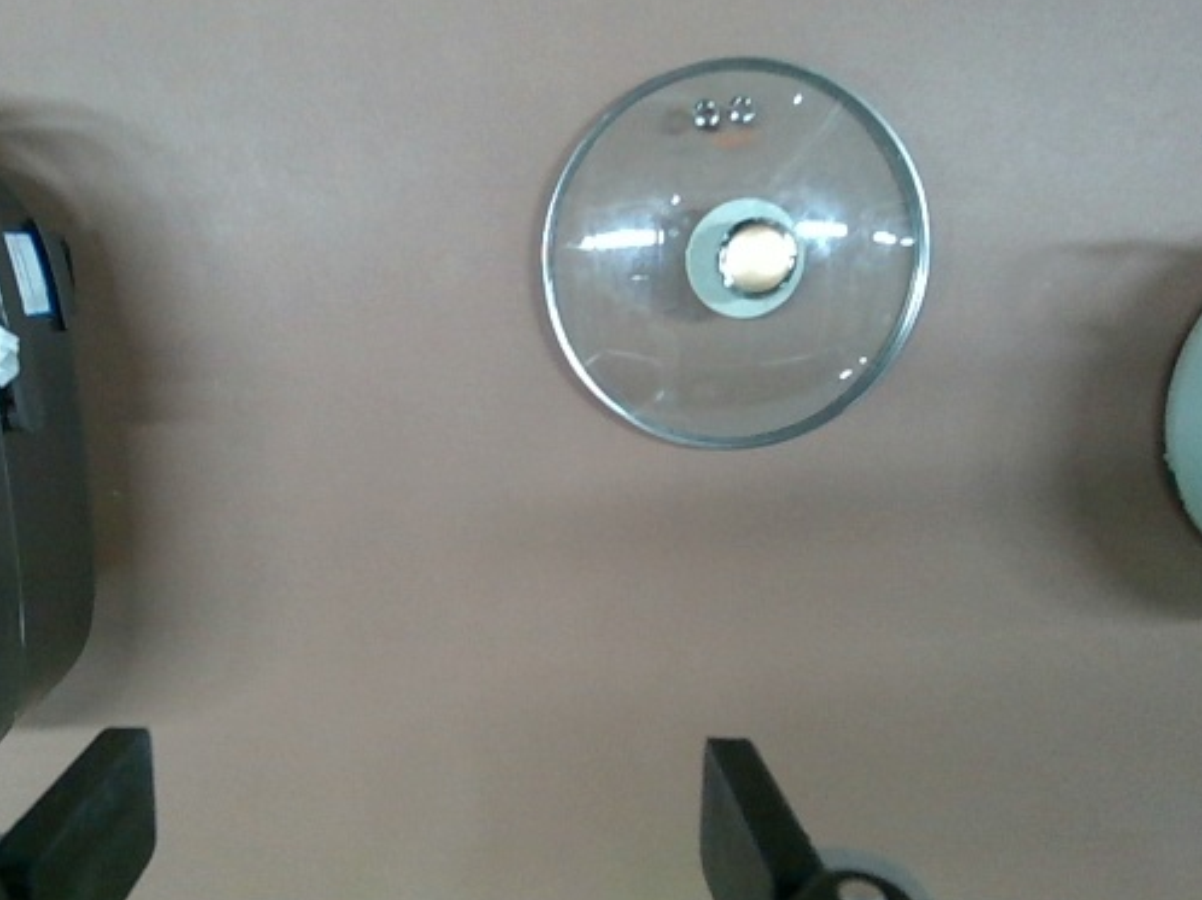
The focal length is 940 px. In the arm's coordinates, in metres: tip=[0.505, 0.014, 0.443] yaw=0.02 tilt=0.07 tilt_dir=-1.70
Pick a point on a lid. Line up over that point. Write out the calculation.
Lid: at (739, 237)
Spot straight below the gripper: (478, 424)
Offset right in the picture ≈ 0.153 m
Offset up in the picture ≈ 0.113 m
Picture right, in the arm's axes = (cos(yaw), sin(yaw)) = (cos(0.02), sin(0.02)) = (1.000, 0.020)
Picture up, in the arm's axes = (-sin(yaw), cos(yaw)) = (-0.020, 1.000)
Move = offset right × picture right + offset up × picture up = 0.153 × (1.000, 0.020) + 0.113 × (-0.020, 1.000) = (0.151, 0.116) m
Goal = tip + move = (0.505, 0.014) + (0.151, 0.116) = (0.656, 0.130) m
Distance to move = √(0.151² + 0.116²) = 0.190 m
Lined up to begin with (within 0.02 m)? 0.190 ≥ 0.02, so no
